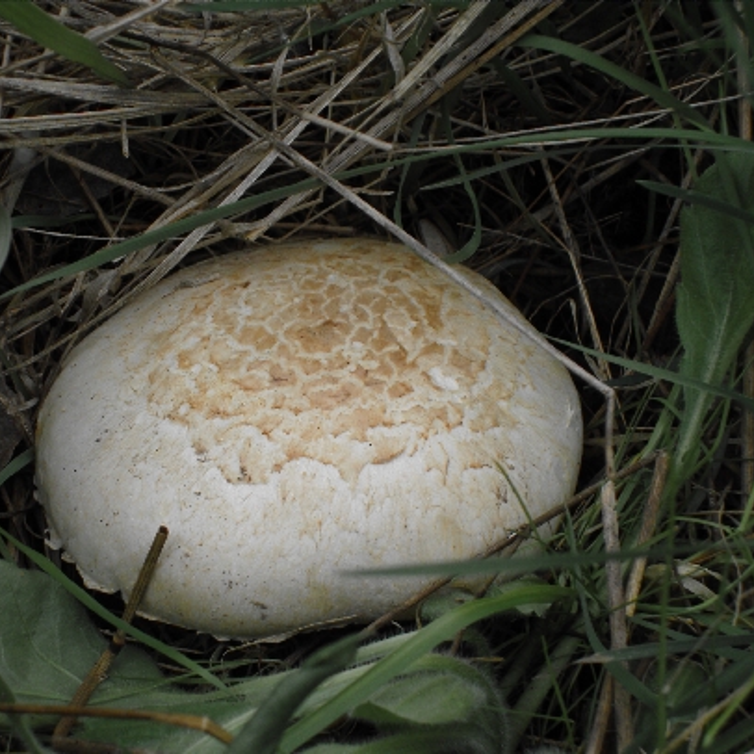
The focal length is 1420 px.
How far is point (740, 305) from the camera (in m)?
0.29
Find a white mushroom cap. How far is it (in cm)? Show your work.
Location: (301, 437)
Endpoints: (38, 478), (576, 396)
Size in the image = √((576 - 38)² + (478 - 396)²) = 544 px
Actual size ≈ 10.7 cm
Depth = focal length × actual size / size in the image = 1420 × 10.7 / 544 = 27.9 cm
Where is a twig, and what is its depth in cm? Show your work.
Location: (117, 636)
Endpoints: (62, 738), (166, 528)
Size in the image = √((166 - 62)² + (738 - 528)²) = 234 px
Actual size ≈ 4.5 cm
Depth = focal length × actual size / size in the image = 1420 × 4.5 / 234 = 27.3 cm
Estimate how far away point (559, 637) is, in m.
0.28
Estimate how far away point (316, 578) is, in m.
0.27
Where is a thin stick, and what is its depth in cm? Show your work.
Location: (511, 539)
Endpoints: (363, 632), (652, 454)
Size in the image = √((652 - 363)² + (632 - 454)²) = 339 px
Actual size ≈ 6.5 cm
Depth = focal length × actual size / size in the image = 1420 × 6.5 / 339 = 27.2 cm
